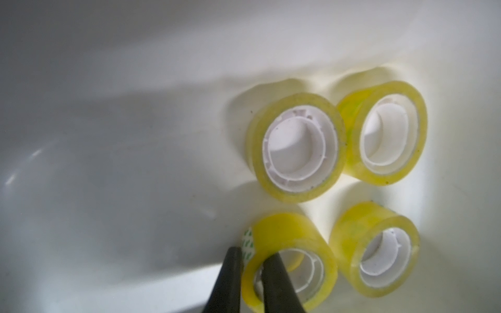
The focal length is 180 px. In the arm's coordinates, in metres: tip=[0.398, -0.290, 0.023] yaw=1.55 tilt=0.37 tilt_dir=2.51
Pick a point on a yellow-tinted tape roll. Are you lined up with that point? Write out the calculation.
Yellow-tinted tape roll: pixel (368, 238)
Spot straight below the gripper: (250, 255)
Gap right in the image ≈ 0.059 m
Gap up in the image ≈ 0.011 m
Image right, in the arm's axes = (cos(yaw), sin(yaw)) = (cos(1.55), sin(1.55)) = (0.021, 1.000)
Image up, in the arm's axes = (-sin(yaw), cos(yaw)) = (-1.000, 0.021)
Move = gap right × image right + gap up × image up = 0.059 × (0.021, 1.000) + 0.011 × (-1.000, 0.021) = (-0.010, 0.059) m
Goal = tip + move = (0.398, -0.290) + (-0.010, 0.059) = (0.388, -0.231) m
Length of the move = √((-0.010)² + 0.059²) = 0.060 m
Lined up (within 0.02 m)? 0.060 ≥ 0.02, so no
